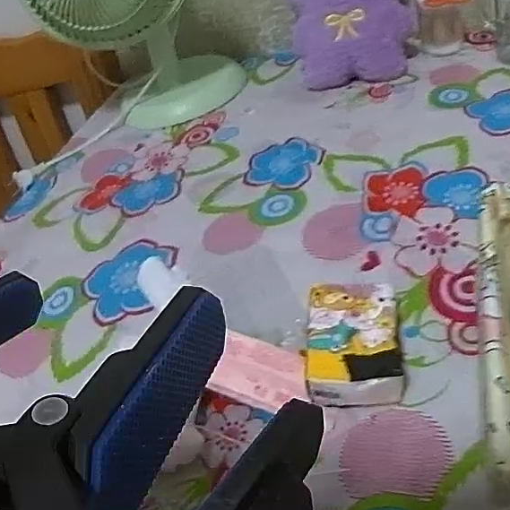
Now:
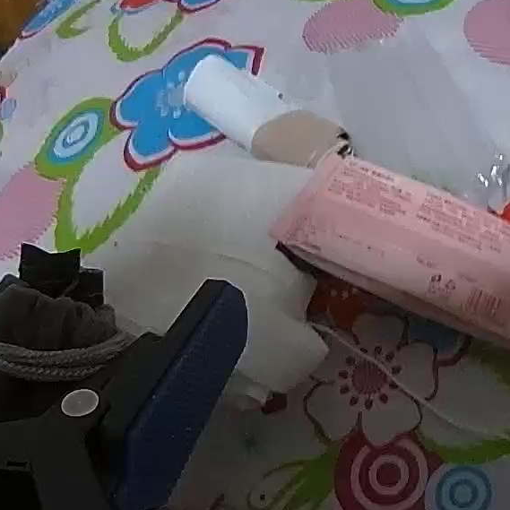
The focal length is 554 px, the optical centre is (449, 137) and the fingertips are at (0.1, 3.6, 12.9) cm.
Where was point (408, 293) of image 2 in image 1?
[243, 394]
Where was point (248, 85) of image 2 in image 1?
[169, 274]
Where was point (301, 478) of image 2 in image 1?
[194, 487]
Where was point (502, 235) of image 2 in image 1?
[295, 363]
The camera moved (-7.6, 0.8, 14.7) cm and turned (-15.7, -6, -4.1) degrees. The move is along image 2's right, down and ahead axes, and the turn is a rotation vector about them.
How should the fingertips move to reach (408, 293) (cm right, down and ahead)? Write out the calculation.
Match in image 1: (243, 394)
Lens distortion: too large to triangulate
Depth ≈ 15.2 cm
Right of the camera = (x - centre x) × depth / focal length = (408 - 449) × 15.2 / 554 = -1.1 cm
Down from the camera = (y - centre y) × depth / focal length = (293 - 137) × 15.2 / 554 = 4.3 cm
From the fingertips = (right, down, depth) - fingertips = (-1.1, 4.3, 15.2) - (0.1, 3.6, 12.9) = (-1.2, 0.7, 2.3) cm
Would closing now pinch that exact spot? no
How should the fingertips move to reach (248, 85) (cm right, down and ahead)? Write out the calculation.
Match in image 1: (169, 274)
Lens distortion: too large to triangulate
Depth ≈ 23.0 cm
Right of the camera ≈ -8.7 cm
Down from the camera ≈ -2.2 cm
From the fingertips = (right, down, depth) - fingertips = (-8.7, -2.2, 23.0) - (0.1, 3.6, 12.9) = (-8.8, -5.8, 10.1) cm
Would closing now pinch that exact spot? no
